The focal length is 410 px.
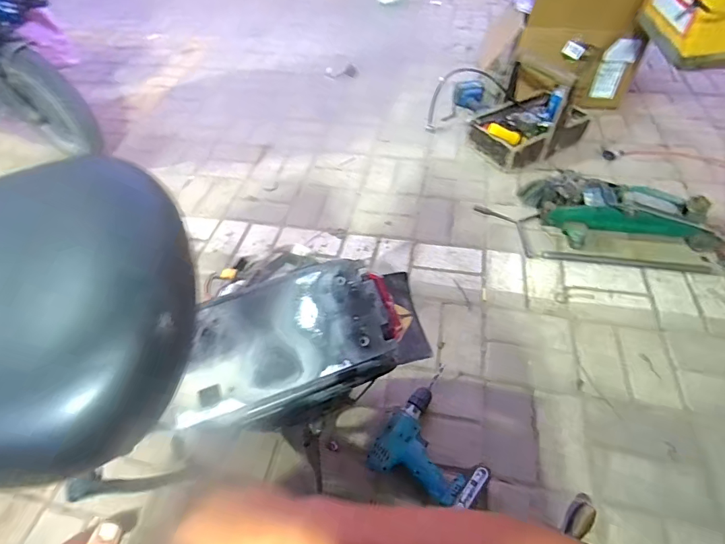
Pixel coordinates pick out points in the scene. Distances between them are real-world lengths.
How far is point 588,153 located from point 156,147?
1.609 metres

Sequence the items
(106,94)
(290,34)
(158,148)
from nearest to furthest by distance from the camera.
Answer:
1. (158,148)
2. (106,94)
3. (290,34)

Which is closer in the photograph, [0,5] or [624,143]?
[0,5]

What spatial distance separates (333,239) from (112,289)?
968 millimetres

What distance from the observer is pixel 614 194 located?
3.544 feet

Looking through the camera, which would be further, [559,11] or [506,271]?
[559,11]

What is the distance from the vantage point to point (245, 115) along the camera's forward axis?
5.524 feet

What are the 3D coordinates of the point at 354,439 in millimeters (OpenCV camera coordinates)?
(-17, 343, 832)

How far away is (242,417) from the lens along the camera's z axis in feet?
1.495

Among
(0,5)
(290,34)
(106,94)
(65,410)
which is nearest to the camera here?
(65,410)

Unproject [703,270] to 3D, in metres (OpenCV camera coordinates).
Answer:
(0.883, -0.004, 1.059)

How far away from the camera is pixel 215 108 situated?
1.688 metres

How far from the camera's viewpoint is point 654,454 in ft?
2.491

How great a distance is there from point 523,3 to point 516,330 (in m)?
1.247

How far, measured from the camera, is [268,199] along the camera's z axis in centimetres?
132.5

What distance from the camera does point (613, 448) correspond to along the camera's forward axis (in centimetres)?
78.0

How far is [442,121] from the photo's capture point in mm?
1585

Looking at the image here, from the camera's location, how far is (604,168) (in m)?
1.384

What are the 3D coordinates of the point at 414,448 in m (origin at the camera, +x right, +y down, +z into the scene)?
(0.099, 0.333, 0.771)

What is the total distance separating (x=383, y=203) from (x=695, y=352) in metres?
0.875

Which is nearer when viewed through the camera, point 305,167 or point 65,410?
point 65,410

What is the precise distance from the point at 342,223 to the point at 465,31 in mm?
1603

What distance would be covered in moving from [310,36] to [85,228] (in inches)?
89.18
